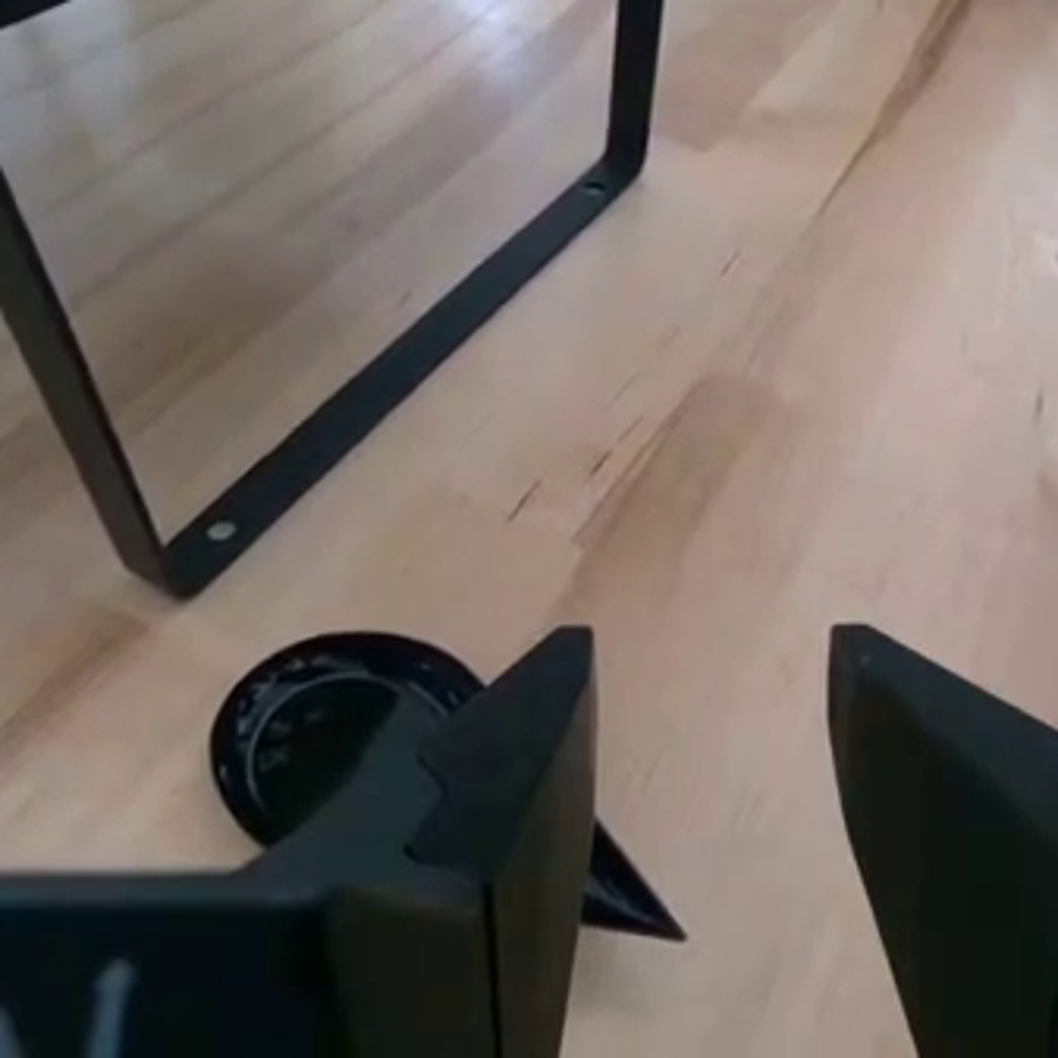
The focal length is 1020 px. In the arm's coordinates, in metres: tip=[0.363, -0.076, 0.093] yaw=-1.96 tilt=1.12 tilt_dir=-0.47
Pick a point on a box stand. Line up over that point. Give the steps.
Box stand: pixel (86, 400)
Spot straight below the gripper: (618, 948)
Error right in the image ≈ -0.098 m
Error up in the image ≈ 0.070 m
Image right, in the arm's axes = (cos(yaw), sin(yaw)) = (cos(-1.96), sin(-1.96)) = (-0.379, -0.925)
Image up, in the arm's axes = (-sin(yaw), cos(yaw)) = (0.925, -0.379)
Move = error right × image right + error up × image up = -0.098 × (-0.379, -0.925) + 0.070 × (0.925, -0.379) = (0.102, 0.064) m
New position = tip + move = (0.363, -0.076) + (0.102, 0.064) = (0.465, -0.012) m
Length of the move = √(0.102² + 0.064²) = 0.120 m
Lined up before the move (within 0.02 m)? 0.120 ≥ 0.02, so no
